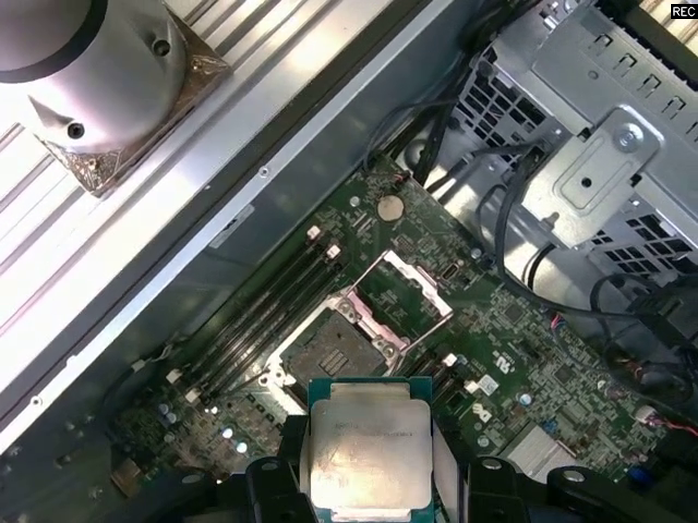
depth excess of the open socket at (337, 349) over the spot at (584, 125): 7.0 centimeters
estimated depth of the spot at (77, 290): 36.2 centimeters
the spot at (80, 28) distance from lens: 26.6 centimeters
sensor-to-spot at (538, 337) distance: 32.5 centimeters
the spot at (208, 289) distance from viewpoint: 28.7 centimeters
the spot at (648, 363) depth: 30.9 centimeters
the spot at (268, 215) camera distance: 26.1 centimeters
